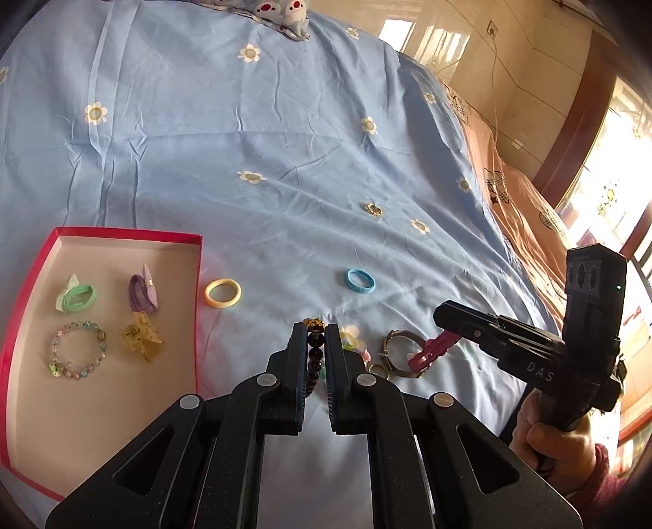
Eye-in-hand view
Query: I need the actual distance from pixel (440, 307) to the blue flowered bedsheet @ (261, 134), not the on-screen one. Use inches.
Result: Roughly 17.2 in.
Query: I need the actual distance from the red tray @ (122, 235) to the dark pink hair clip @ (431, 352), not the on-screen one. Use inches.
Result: Roughly 13.5 in.
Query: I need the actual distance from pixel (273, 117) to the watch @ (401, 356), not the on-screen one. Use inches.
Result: Roughly 18.7 in.
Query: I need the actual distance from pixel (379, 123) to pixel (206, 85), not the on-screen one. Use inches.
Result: Roughly 16.4 in.
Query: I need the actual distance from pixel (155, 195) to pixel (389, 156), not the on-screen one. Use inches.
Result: Roughly 20.5 in.
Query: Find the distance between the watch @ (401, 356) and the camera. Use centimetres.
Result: I'd estimate 25.6 cm.
